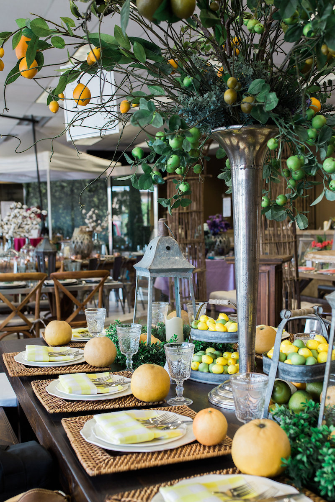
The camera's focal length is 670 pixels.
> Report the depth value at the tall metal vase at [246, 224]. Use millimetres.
1917 millimetres
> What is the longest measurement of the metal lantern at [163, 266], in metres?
0.446 metres
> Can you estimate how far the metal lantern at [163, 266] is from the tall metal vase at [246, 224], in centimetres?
53.4 centimetres
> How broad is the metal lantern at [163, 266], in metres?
0.209 metres
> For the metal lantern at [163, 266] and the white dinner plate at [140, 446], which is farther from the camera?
the metal lantern
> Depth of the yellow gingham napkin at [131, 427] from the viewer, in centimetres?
167.5 centimetres
